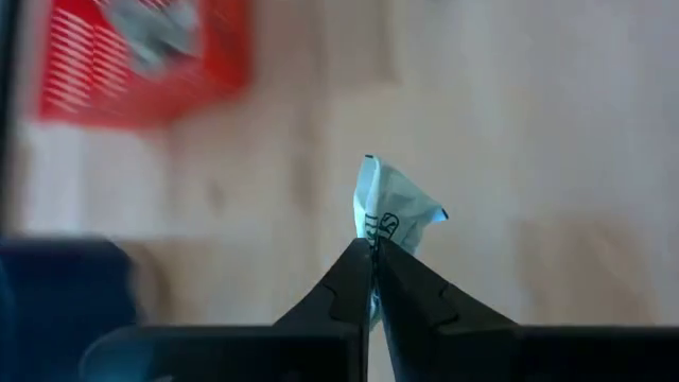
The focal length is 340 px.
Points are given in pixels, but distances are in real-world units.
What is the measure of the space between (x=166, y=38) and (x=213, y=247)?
0.450 ft

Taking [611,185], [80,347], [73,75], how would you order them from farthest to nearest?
[73,75] > [80,347] > [611,185]

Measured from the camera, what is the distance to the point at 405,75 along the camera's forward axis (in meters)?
0.181

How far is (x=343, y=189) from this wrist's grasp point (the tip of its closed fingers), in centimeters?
8.1

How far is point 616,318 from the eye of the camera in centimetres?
13.0

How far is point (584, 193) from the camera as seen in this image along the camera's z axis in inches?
5.52

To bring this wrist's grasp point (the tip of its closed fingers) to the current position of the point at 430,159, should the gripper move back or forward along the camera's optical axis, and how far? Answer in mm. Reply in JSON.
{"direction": "forward", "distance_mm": 59}

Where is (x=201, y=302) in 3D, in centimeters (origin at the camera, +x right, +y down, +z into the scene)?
(-8.9, 6.9, 21.6)

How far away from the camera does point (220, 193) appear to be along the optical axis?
223 millimetres

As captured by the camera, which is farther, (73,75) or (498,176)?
(73,75)

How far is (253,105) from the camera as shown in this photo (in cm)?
22.2

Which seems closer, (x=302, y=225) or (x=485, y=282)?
(x=485, y=282)

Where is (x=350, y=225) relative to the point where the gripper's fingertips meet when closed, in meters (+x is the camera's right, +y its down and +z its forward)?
(-0.006, -0.003, 0.072)

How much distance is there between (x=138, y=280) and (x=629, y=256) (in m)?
0.254

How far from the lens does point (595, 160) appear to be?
5.51 inches

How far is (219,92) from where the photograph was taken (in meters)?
0.208

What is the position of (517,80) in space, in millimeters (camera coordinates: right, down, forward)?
(81, -53, 157)

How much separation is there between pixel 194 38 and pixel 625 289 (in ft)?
0.867

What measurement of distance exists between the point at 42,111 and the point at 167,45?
9.6cm

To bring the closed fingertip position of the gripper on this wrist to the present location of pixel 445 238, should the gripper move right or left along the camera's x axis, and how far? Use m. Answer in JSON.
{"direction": "right", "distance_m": 0.038}

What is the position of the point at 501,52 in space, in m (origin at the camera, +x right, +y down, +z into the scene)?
(0.076, -0.068, 0.162)

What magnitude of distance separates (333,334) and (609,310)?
14.5 cm

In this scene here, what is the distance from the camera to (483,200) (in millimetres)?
156

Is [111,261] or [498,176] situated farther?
[111,261]

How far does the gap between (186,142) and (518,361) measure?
25.0 centimetres

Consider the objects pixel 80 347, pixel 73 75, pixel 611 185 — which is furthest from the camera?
pixel 73 75

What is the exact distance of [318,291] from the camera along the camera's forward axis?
71mm
